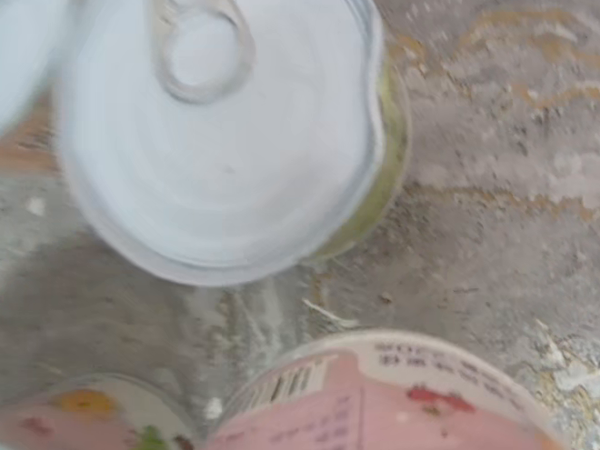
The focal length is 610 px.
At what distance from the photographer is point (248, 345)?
19.3 cm

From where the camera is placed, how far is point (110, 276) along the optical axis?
0.204 meters

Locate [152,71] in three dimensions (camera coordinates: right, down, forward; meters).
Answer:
(-0.032, -0.032, 0.134)

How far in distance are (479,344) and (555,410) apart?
0.027 metres

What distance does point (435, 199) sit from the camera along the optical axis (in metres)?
0.178

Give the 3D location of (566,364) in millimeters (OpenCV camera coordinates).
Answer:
(76, 36, 169)

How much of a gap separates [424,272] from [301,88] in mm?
76

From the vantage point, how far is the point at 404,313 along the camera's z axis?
0.181 m

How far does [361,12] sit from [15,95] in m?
0.081

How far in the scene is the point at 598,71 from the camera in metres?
0.166

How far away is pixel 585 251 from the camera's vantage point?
0.551ft

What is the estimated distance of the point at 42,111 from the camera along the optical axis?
0.483 ft

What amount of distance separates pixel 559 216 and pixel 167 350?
0.409 feet

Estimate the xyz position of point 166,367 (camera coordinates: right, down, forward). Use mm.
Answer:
(-40, 40, 199)

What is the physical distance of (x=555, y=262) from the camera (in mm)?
170

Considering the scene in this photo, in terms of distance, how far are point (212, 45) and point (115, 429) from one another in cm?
9.8

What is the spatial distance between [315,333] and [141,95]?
0.284 feet

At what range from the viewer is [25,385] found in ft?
0.695
